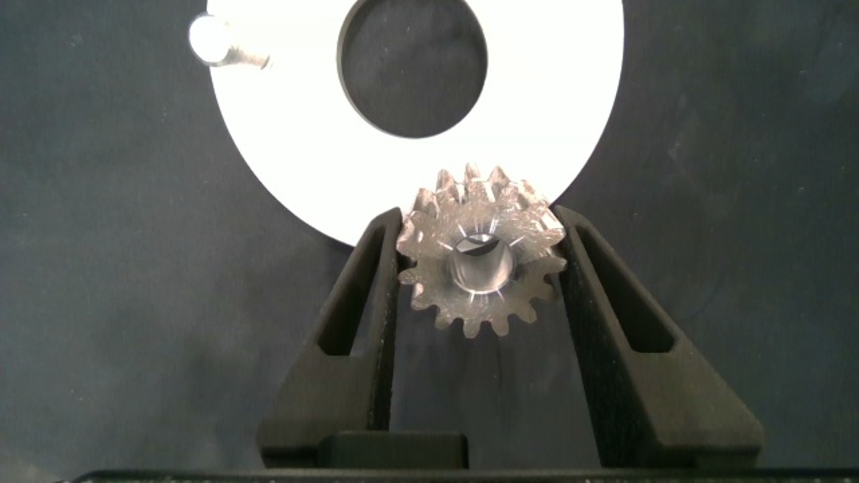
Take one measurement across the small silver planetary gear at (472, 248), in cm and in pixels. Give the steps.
Actual size ≈ 3.6 cm
Endpoints: (404, 224), (545, 275)
Size in pixels = √((545 - 404)² + (275 - 224)²) = 150 px
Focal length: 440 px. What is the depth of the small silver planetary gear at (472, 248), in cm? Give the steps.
Depth = focal length × actual size / size in pixels = 440 × 3.6 / 150 = 10.6 cm
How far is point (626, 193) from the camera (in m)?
0.16
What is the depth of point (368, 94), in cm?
15.4
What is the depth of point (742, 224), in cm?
16.1
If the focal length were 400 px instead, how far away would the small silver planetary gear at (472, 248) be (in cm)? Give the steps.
Depth = focal length × actual size / size in pixels = 400 × 3.6 / 150 = 9.6 cm
